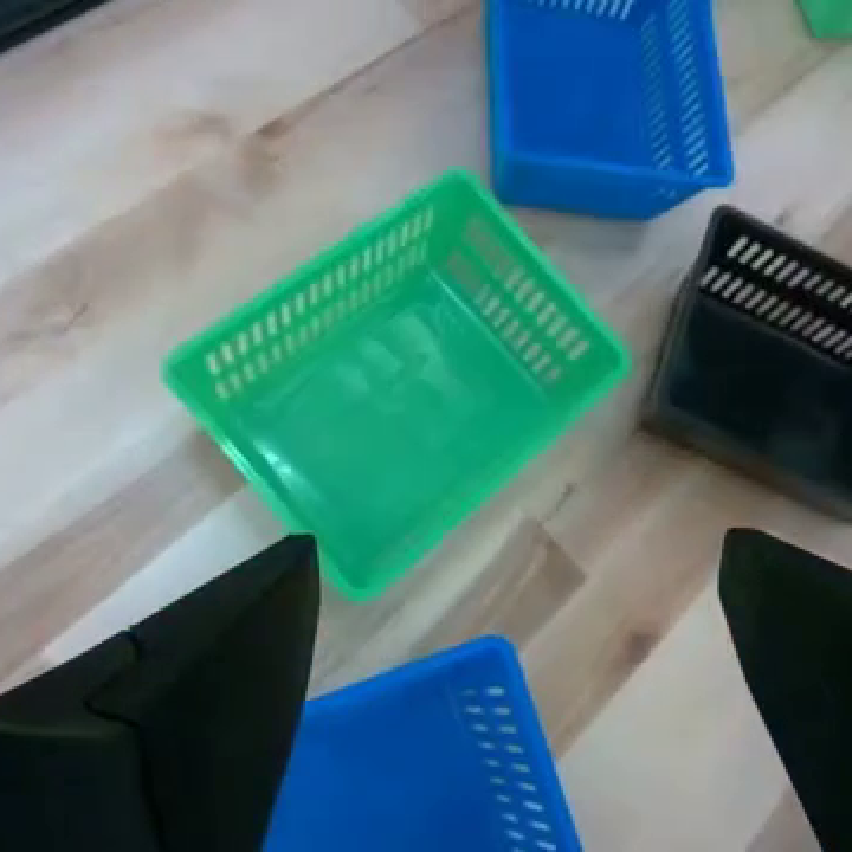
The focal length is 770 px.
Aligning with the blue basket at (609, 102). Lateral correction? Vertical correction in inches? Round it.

3 in right and 3 in up, roughly.

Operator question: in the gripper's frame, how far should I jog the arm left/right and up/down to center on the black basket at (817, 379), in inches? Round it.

To center the black basket at (817, 379) on the tool axis, the gripper moves 7 in right and 2 in down.

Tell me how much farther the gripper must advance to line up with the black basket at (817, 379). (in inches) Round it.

It's 12 in.

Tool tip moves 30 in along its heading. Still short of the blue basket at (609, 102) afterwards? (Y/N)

N

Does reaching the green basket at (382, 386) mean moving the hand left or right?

Easy: left.

